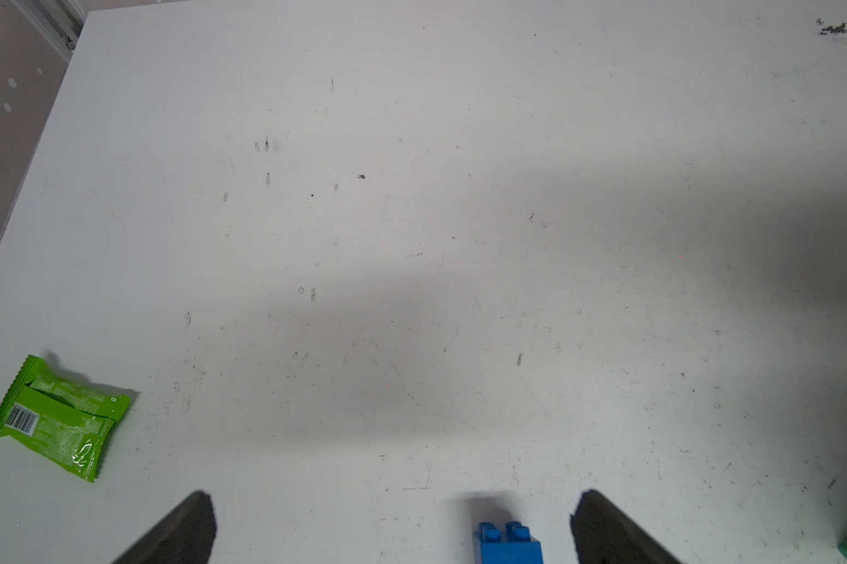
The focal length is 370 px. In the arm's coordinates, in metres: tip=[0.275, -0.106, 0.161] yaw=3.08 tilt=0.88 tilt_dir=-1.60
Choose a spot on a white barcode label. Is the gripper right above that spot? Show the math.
White barcode label: at (24, 417)
Where the gripper would land: (401, 486)
Error right in the image ≈ -0.256 m
Error up in the image ≈ 0.041 m
Image right, in the arm's axes = (cos(yaw), sin(yaw)) = (cos(3.08), sin(3.08)) = (-0.998, 0.062)
Image up, in the arm's axes = (-sin(yaw), cos(yaw)) = (-0.062, -0.998)
Move = error right × image right + error up × image up = -0.256 × (-0.998, 0.062) + 0.041 × (-0.062, -0.998) = (0.253, -0.057) m
New position = tip + move = (0.275, -0.106) + (0.253, -0.057) = (0.528, -0.163) m
Length of the move = √(0.253² + (-0.057)²) = 0.259 m
Lined up (within 0.02 m)? 0.259 ≥ 0.02, so no
